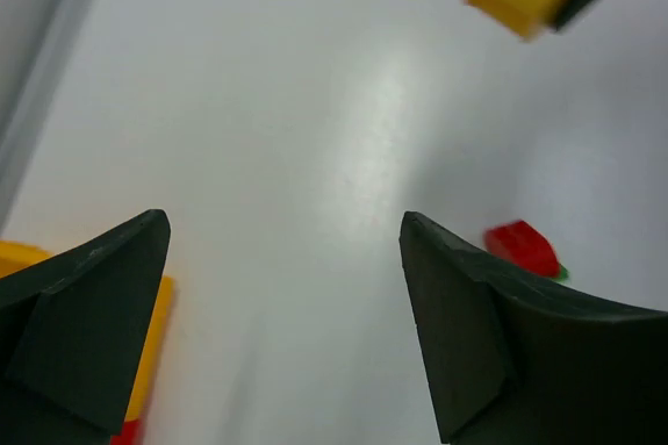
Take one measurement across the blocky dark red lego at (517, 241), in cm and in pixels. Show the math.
Physical size ~ 5.6 cm
Edges: (490, 229), (556, 260)
Apparent size = sqrt((556 - 490)**2 + (260 - 229)**2) = 73 px
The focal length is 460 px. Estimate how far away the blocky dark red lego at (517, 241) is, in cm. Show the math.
Depth = focal length * physical size / apparent size = 460 * 5.6 / 73 = 35.3 cm
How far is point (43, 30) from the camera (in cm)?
51.7
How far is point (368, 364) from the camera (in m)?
0.395
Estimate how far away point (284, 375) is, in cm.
40.0
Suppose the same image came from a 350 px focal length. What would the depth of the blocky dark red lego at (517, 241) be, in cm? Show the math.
Depth = focal length * physical size / apparent size = 350 * 5.6 / 73 = 26.8 cm
